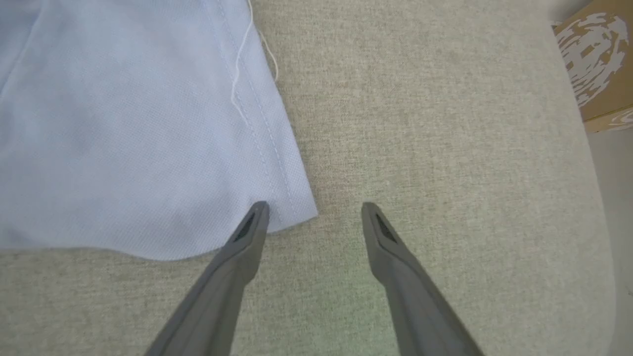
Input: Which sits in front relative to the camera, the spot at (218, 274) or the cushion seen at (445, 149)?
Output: spot at (218, 274)
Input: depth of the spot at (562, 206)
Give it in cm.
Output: 14.7
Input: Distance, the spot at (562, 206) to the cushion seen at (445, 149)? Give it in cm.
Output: 9.2
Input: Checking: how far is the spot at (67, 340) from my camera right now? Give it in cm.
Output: 9.0
